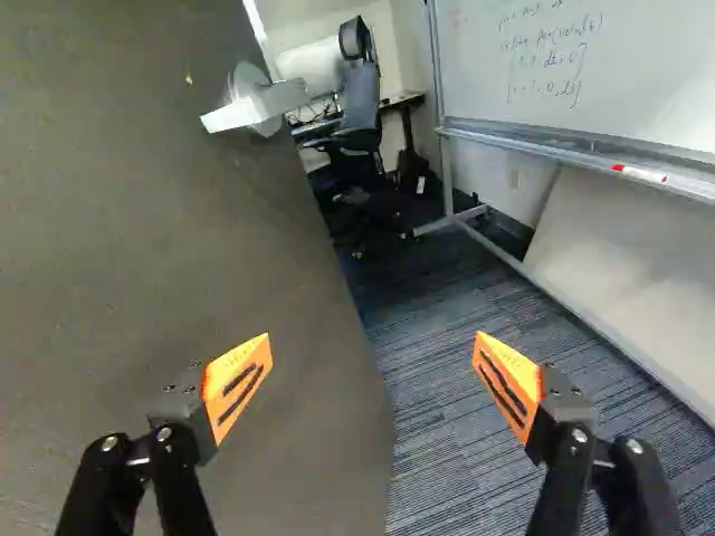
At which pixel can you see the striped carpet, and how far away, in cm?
[457,370], 105.4 cm

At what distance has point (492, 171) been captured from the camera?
1.585 meters

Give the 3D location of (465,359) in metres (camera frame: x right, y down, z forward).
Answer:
(0.400, 0.330, 1.085)

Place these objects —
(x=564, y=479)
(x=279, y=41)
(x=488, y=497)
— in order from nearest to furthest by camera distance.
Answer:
1. (x=564, y=479)
2. (x=488, y=497)
3. (x=279, y=41)

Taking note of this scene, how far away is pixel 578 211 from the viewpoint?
3.241ft

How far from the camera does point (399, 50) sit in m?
2.149

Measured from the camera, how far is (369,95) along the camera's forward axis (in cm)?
162.6

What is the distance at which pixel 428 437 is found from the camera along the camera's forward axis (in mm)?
897

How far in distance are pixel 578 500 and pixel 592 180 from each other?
116.8 cm

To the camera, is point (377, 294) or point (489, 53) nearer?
point (489, 53)

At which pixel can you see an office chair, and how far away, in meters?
[360, 98], 1.667 meters

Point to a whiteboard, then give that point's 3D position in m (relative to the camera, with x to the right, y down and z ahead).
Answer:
(603, 68), at (0.590, -0.523, 0.638)

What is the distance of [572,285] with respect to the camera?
1106 millimetres

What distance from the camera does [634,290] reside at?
86.6cm

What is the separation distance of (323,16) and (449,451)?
2.823 meters

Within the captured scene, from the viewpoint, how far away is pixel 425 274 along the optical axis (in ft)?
5.073

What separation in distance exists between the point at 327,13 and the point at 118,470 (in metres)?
2.783

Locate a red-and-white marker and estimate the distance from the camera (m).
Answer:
(641,173), 0.596 m

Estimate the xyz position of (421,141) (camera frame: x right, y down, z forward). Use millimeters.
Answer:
(494, -1241, 2403)

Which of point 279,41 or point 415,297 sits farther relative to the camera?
point 279,41

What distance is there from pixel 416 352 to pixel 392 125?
2218mm
